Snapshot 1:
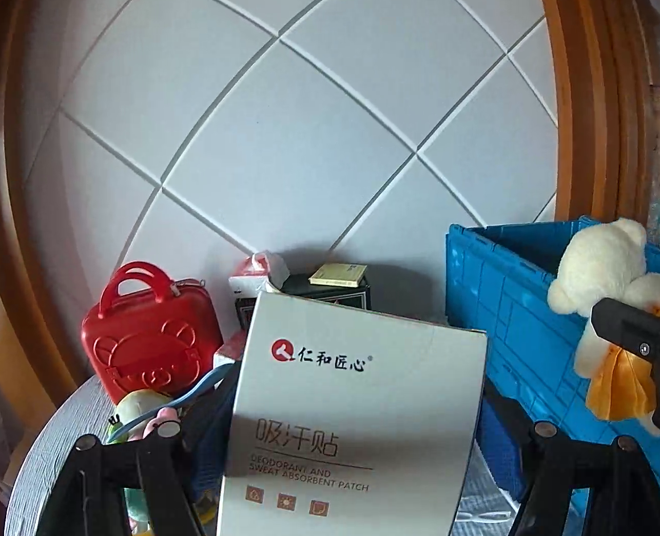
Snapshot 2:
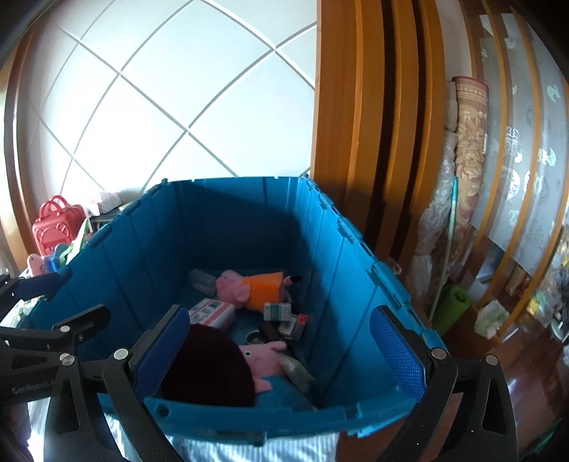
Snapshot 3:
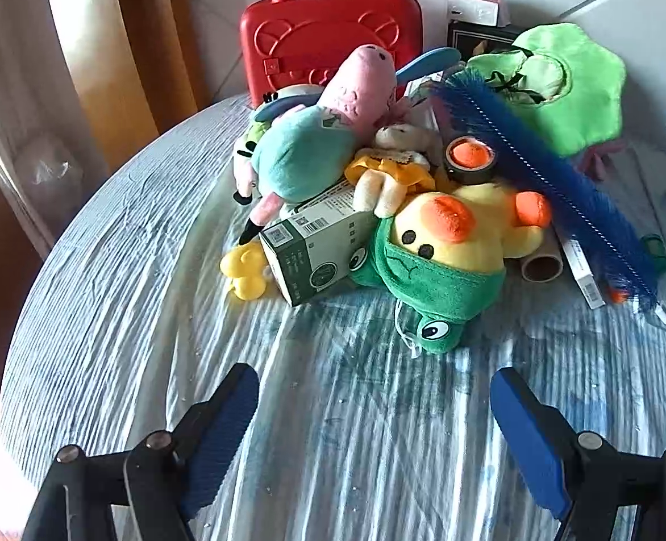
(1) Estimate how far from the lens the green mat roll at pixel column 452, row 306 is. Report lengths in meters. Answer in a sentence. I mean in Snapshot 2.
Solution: The green mat roll at pixel column 452, row 306 sits 0.805 m from the camera.
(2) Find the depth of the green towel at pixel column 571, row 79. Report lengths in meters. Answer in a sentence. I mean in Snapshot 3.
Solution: The camera depth at the green towel at pixel column 571, row 79 is 0.254 m.
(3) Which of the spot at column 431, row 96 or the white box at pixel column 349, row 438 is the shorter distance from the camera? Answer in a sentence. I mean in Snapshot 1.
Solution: Of the two, the spot at column 431, row 96 and the white box at pixel column 349, row 438, the one nearest the camera is the white box at pixel column 349, row 438.
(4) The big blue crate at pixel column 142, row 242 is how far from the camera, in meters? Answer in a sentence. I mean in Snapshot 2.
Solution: The big blue crate at pixel column 142, row 242 lies at roughly 0.386 m from the camera.
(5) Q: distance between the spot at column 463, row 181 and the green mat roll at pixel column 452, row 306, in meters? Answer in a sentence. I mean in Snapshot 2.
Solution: The vector from the spot at column 463, row 181 to the green mat roll at pixel column 452, row 306 has a length of 0.596 m.
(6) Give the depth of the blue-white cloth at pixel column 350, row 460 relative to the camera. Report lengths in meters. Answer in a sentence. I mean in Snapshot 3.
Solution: The camera sees the blue-white cloth at pixel column 350, row 460 at a depth of 0.254 m.
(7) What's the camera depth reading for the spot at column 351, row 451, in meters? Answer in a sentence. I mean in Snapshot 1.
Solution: Seen from the camera, the spot at column 351, row 451 lies at a depth of 0.086 m.
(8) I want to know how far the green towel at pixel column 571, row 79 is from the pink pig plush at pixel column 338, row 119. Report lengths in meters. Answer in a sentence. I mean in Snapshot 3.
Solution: The segment joining the green towel at pixel column 571, row 79 and the pink pig plush at pixel column 338, row 119 has a length of 0.248 m.
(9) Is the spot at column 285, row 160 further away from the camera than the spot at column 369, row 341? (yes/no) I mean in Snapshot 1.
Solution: yes
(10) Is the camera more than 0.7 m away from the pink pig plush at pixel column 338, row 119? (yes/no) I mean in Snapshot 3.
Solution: no
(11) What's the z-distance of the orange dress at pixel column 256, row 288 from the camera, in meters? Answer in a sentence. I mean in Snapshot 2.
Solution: The distance between the lens and the orange dress at pixel column 256, row 288 is 0.512 m.
